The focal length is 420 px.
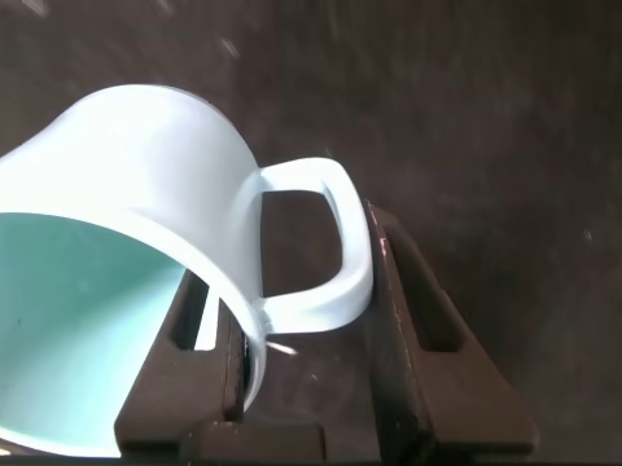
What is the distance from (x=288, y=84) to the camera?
0.676 ft

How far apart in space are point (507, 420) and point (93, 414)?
0.329 ft

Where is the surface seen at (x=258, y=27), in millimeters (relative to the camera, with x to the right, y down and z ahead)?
(-25, -97, 197)

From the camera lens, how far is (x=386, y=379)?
84 mm

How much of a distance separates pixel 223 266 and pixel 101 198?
24 millimetres

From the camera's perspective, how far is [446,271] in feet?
0.792

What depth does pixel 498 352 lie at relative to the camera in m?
0.259

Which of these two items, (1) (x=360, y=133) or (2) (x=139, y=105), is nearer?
(2) (x=139, y=105)

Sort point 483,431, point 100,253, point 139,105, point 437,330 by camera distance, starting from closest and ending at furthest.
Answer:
point 483,431, point 437,330, point 139,105, point 100,253

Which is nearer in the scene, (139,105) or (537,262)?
(139,105)

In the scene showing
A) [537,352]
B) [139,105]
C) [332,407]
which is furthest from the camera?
[332,407]

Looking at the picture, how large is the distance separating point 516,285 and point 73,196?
0.769ft

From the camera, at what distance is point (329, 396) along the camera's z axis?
0.928ft

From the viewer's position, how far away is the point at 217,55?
20.2cm

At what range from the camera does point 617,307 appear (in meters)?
0.241

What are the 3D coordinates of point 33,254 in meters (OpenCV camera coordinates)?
(-0.081, 0.006, 0.115)

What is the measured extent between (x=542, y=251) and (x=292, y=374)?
0.164 metres

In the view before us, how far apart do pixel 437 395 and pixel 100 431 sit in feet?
0.288

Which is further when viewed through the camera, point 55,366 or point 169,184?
point 55,366

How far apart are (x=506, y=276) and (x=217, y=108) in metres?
0.179

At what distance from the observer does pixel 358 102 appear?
20.8 centimetres

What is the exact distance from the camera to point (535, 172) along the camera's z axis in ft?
0.710

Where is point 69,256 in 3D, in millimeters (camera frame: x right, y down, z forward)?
(-77, 8, 127)
